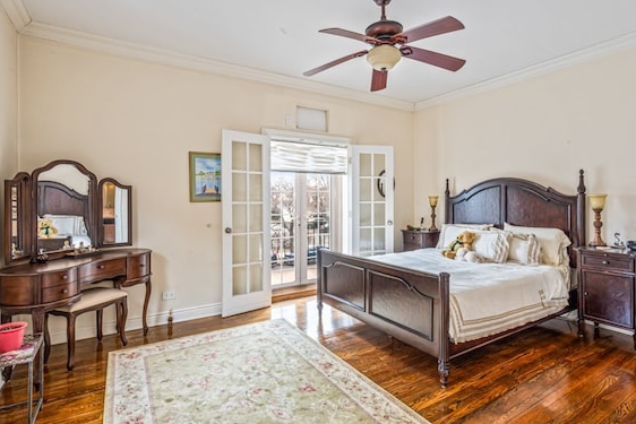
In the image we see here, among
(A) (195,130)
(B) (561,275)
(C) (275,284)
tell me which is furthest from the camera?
(C) (275,284)

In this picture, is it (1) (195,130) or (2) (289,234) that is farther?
(2) (289,234)

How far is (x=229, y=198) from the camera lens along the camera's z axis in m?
4.13

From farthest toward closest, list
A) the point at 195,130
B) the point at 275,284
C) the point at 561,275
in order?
the point at 275,284
the point at 195,130
the point at 561,275

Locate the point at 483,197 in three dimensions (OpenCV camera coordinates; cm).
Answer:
(217, -19, 461)

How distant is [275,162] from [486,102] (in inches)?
114

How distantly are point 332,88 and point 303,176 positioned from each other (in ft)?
4.38

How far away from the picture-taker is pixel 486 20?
3031 millimetres

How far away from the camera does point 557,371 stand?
2700 mm

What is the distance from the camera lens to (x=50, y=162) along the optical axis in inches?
131

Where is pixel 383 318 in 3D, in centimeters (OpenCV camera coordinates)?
(57, 93, 314)

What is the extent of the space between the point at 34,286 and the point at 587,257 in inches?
181

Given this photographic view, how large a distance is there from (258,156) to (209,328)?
2.03m

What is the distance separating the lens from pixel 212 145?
13.6 feet

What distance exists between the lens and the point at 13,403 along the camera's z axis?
245 centimetres

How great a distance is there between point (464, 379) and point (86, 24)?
4.31 meters

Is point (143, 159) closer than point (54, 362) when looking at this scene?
No

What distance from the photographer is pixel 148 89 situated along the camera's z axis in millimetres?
3787

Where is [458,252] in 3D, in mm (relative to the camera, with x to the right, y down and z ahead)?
(1574, 453, 3955)

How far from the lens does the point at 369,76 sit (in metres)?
4.46

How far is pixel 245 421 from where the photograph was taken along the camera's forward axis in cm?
216

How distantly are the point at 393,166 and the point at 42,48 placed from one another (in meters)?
4.25

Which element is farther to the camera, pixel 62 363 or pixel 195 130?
pixel 195 130
